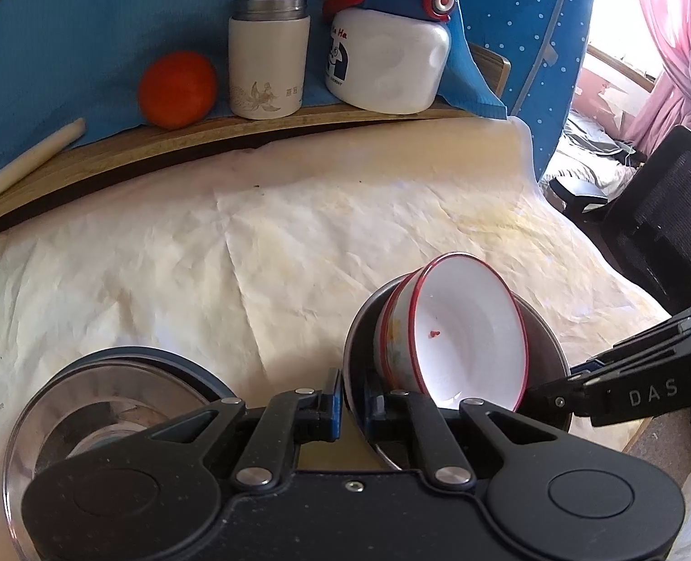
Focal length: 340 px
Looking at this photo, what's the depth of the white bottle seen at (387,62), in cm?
Approx. 24.2 cm
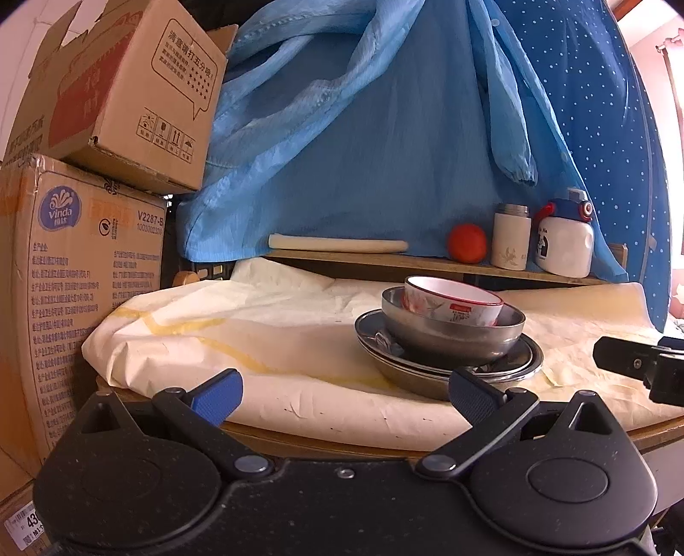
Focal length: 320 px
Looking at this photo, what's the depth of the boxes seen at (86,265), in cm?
Approx. 21.0 cm
